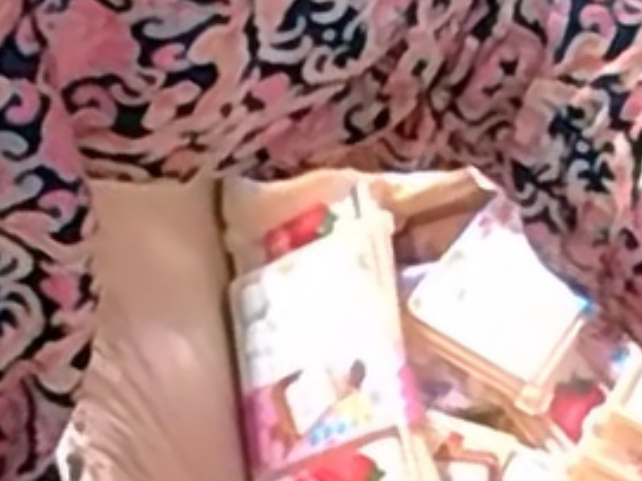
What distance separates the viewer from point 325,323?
2.015 feet

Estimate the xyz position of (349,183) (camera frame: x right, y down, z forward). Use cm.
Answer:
(1.3, -2.5, 66.6)

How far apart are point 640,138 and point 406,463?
0.30 metres

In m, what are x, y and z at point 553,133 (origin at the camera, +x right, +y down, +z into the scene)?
(0.049, -0.022, 0.311)

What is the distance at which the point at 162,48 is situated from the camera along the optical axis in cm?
25.9

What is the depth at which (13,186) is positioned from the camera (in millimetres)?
261

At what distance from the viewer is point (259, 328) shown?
2.085ft

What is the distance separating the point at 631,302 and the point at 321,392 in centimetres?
30.0

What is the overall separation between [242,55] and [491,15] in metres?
0.07

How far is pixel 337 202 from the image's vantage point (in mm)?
666

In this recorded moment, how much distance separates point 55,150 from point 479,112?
4.17 inches

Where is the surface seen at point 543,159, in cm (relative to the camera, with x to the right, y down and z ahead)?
(4.7, -1.7, 31.6)

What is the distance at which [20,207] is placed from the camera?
26.7 cm

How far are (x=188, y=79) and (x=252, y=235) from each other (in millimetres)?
408

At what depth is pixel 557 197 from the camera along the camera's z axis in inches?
12.76

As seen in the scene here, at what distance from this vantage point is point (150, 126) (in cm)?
27.8

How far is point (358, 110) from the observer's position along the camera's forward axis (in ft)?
1.02
